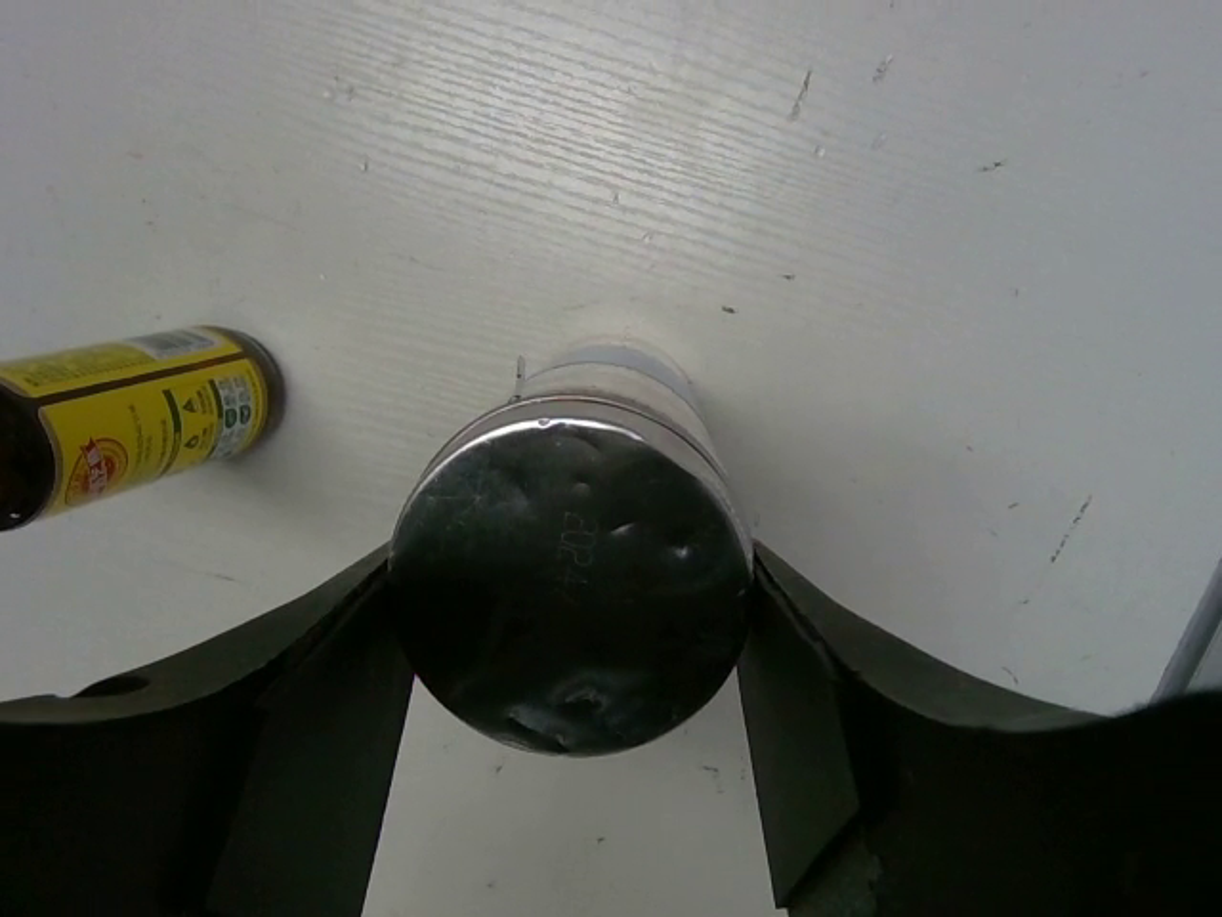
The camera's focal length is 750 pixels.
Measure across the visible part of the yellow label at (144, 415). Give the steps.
Physical span ~ 2.6 cm
Opposite edges: (135, 382), (162, 474)
Apparent span = sqrt((162 - 135)**2 + (474 - 382)**2) = 96 px
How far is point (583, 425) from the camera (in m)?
0.11
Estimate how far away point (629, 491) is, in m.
0.11
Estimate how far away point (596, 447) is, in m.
0.11
